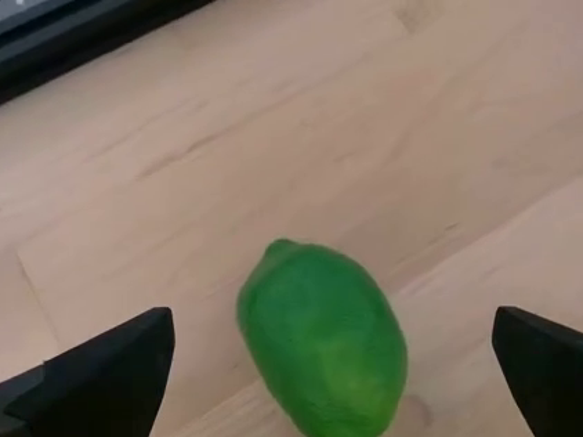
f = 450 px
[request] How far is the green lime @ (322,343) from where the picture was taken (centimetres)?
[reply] The camera is 12.0 centimetres from the green lime @ (322,343).
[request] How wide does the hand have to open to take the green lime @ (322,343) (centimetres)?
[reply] Probably around 4.3 centimetres.
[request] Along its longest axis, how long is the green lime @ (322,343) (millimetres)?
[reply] Maybe 65 millimetres.
